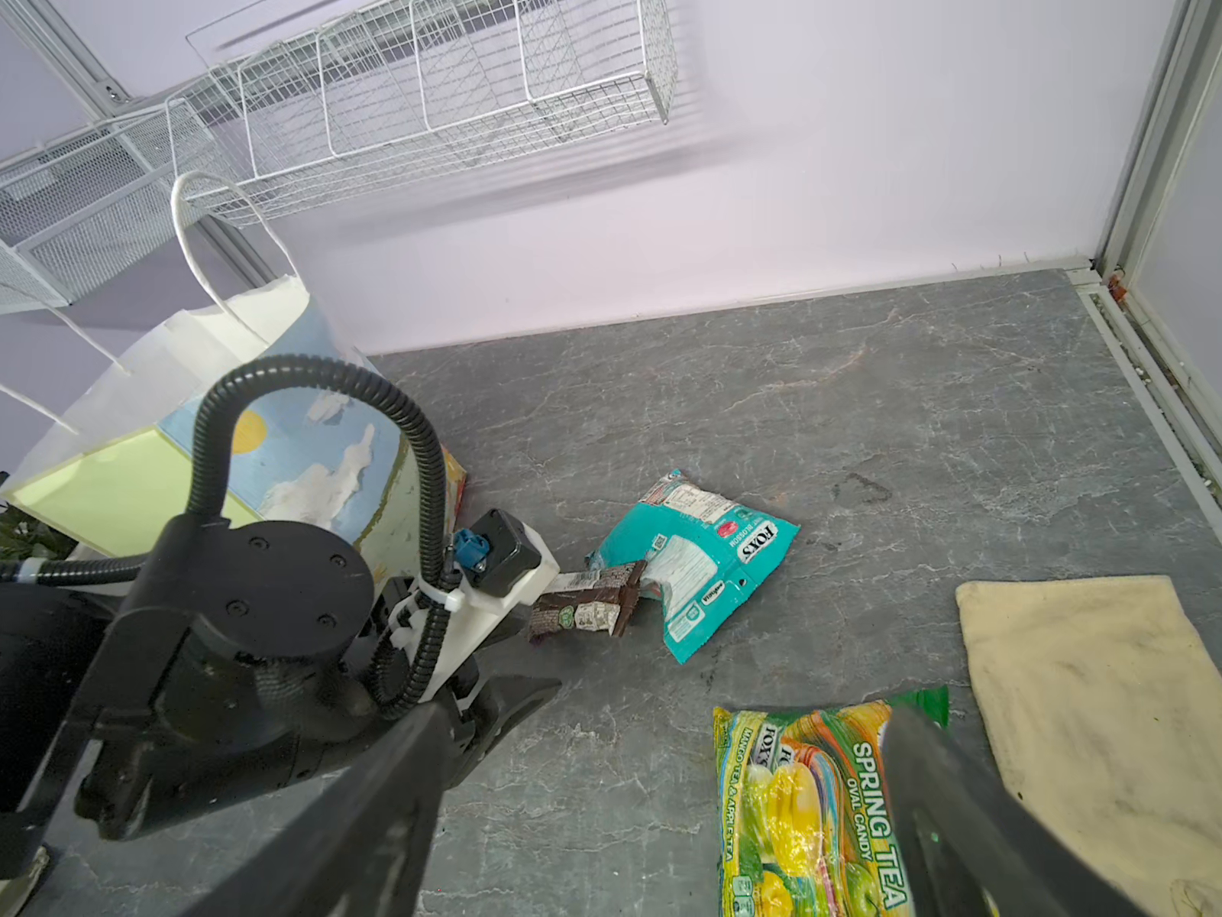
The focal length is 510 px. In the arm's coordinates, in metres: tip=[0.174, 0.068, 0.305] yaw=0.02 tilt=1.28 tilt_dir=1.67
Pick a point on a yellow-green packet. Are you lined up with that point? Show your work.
Yellow-green packet: pixel (810, 811)
Going straight down, the gripper lands at: (799, 915)
Gap right in the image ≈ 0.017 m
Gap up in the image ≈ 0.039 m
Image right, in the arm's axes = (cos(yaw), sin(yaw)) = (cos(0.02), sin(0.02)) = (1.000, 0.020)
Image up, in the arm's axes = (-sin(yaw), cos(yaw)) = (-0.020, 1.000)
Move = gap right * image right + gap up * image up = 0.017 * (1.000, 0.020) + 0.039 * (-0.020, 1.000) = (0.016, 0.039) m
Target = tip + move = (0.174, 0.068) + (0.016, 0.039) = (0.190, 0.107) m
Distance to move = sqrt(0.016^2 + 0.039^2) = 0.042 m
Lined up (within 0.02 m)? 0.042 >= 0.02, so no
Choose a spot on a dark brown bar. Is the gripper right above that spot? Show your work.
Dark brown bar: pixel (589, 612)
Going straight down, the gripper lands at: (799, 915)
Gap right in the image ≈ -0.124 m
Gap up in the image ≈ 0.168 m
Image right, in the arm's axes = (cos(yaw), sin(yaw)) = (cos(0.02), sin(0.02)) = (1.000, 0.020)
Image up, in the arm's axes = (-sin(yaw), cos(yaw)) = (-0.020, 1.000)
Move = gap right * image right + gap up * image up = -0.124 * (1.000, 0.020) + 0.168 * (-0.020, 1.000) = (-0.127, 0.166) m
Target = tip + move = (0.174, 0.068) + (-0.127, 0.166) = (0.047, 0.234) m
Distance to move = sqrt((-0.127)^2 + 0.166^2) = 0.209 m
Lined up (within 0.02 m)? 0.209 >= 0.02, so no
